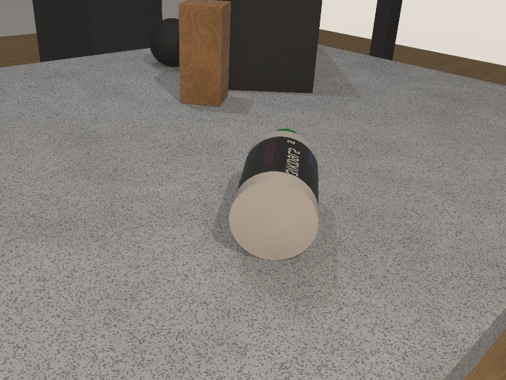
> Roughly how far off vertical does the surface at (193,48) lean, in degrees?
Approx. 0 degrees.
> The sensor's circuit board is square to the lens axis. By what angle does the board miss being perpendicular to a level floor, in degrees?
Approx. 26 degrees.
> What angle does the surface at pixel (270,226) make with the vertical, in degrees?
Approx. 0 degrees.
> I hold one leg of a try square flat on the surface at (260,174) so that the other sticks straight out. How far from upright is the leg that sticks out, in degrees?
Approx. 24 degrees.
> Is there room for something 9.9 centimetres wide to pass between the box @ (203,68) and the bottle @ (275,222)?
Yes.
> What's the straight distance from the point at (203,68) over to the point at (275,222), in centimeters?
Approx. 31.7 centimetres.
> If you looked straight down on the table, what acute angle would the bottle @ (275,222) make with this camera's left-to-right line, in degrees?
Approx. 84 degrees.
